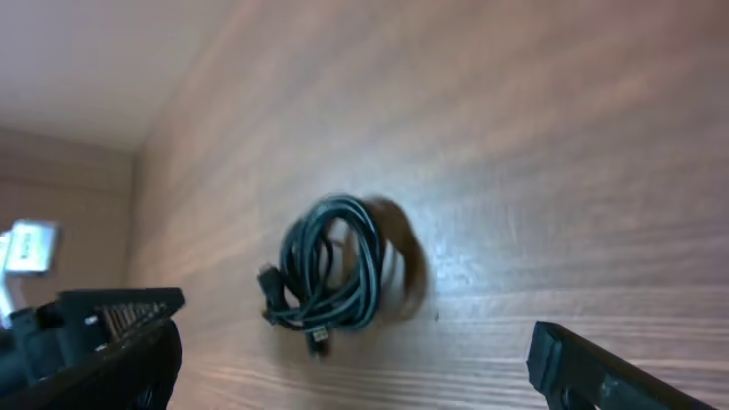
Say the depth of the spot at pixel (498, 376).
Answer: I'd say 0.210 m.
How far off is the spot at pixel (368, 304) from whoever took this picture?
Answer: About 0.253 m from the camera.
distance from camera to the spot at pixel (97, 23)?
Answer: It's 0.569 m away.
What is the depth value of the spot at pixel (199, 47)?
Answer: The camera is 0.642 m from the spot at pixel (199, 47).
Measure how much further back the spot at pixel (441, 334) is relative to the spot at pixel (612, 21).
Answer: It's 0.051 m deeper.
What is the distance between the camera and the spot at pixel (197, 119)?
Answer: Depth: 0.634 m.
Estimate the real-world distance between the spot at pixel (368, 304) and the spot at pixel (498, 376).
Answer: roughly 0.090 m
